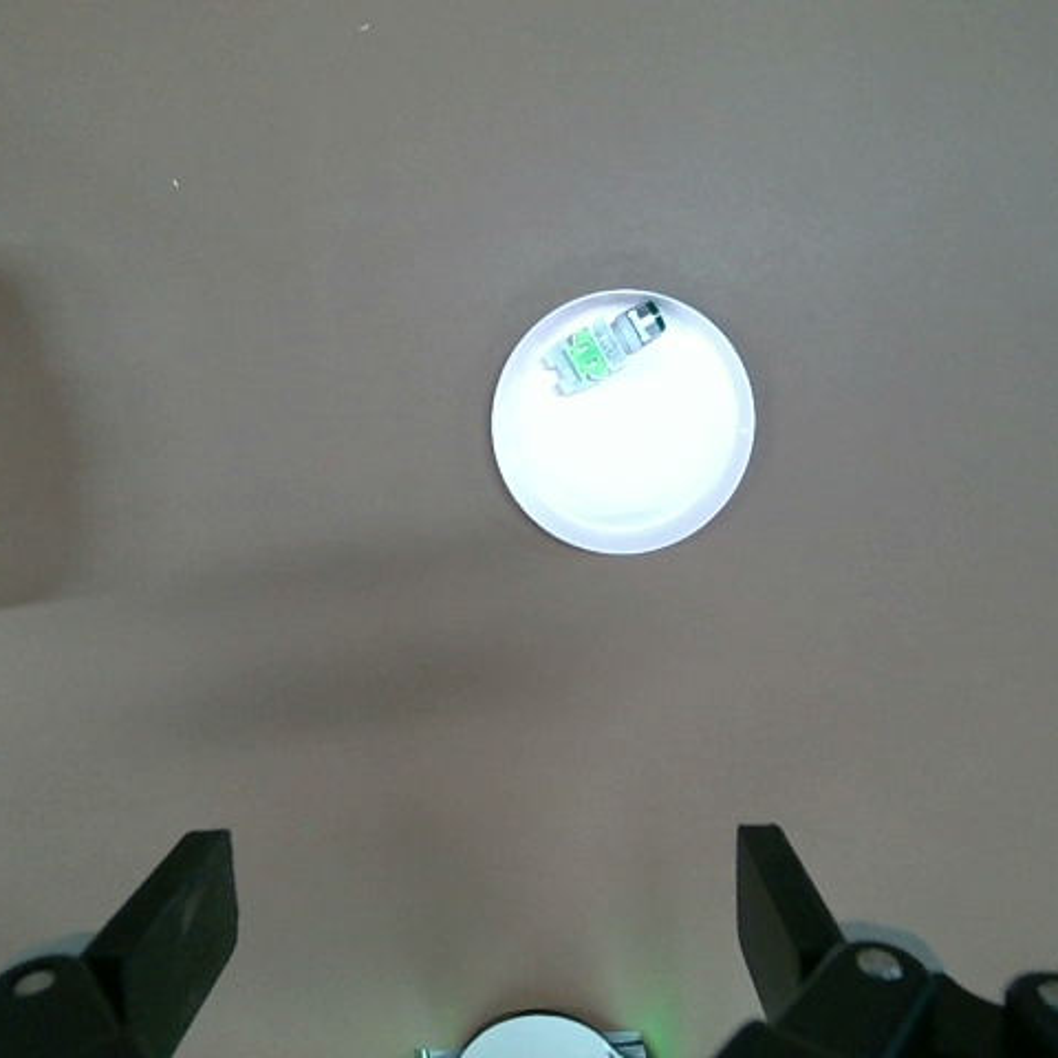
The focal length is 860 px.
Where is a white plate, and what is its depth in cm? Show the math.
Position in the image: (622, 468)
Endpoints: (623, 289), (623, 552)
Size in pixels = 552 - 289 = 263 px
Actual size ≈ 18.4 cm
Distance = focal length * actual size / size in pixels = 860 * 18.4 / 263 = 60.2 cm
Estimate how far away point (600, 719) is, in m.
0.65
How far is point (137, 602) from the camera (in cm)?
63.7
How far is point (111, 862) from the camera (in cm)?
67.2
